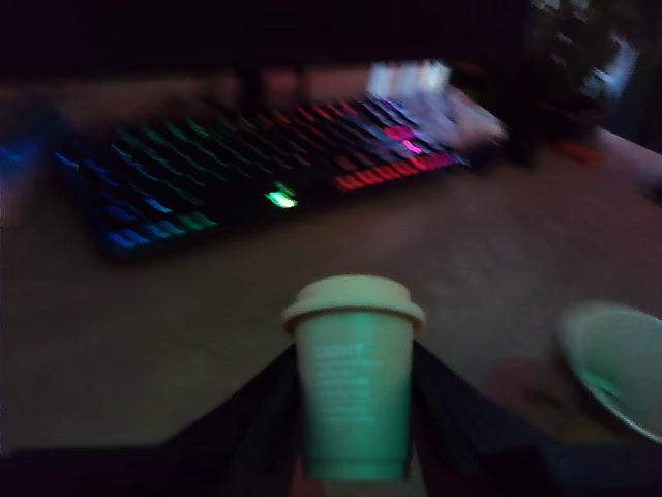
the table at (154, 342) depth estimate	278 mm.
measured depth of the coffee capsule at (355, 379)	101 mm.
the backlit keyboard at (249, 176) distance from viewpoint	376 mm.
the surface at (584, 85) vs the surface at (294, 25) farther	The surface at (584, 85).
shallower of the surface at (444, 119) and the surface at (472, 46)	The surface at (472, 46).
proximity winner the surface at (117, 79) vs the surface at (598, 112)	The surface at (117, 79).
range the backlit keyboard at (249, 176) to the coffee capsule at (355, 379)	297 mm.
